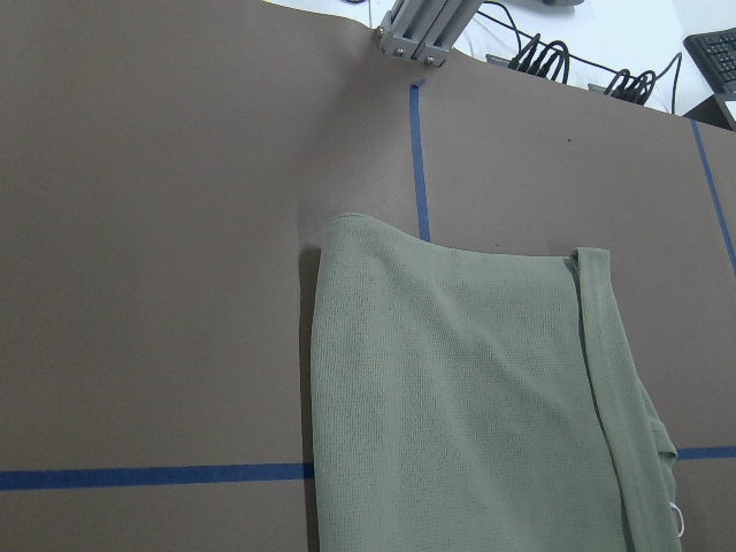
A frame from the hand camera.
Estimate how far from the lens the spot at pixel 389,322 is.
16.0 in
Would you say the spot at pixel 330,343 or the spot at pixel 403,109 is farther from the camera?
The spot at pixel 403,109
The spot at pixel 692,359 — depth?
20.8 in
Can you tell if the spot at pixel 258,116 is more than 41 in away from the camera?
No
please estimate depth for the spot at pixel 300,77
18.4 in
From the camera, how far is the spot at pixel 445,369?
16.4 in
